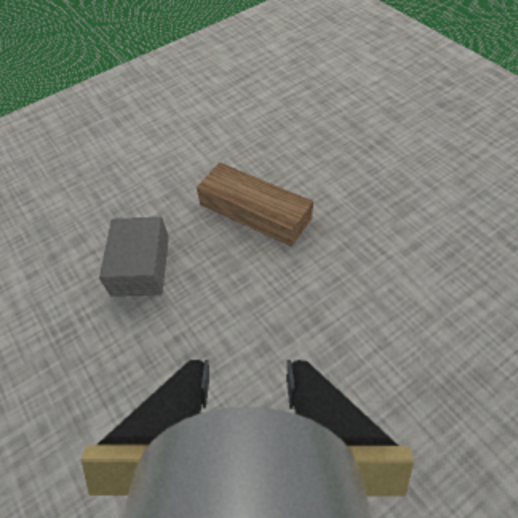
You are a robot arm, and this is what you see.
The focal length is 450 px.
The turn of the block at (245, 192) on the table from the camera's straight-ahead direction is 54 degrees.
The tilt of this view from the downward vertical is 35 degrees.
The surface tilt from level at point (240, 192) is 0 degrees.
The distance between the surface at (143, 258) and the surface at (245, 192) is 0.106 m.
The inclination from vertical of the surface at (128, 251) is 90 degrees.
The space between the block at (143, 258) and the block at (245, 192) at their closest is 0.045 m.
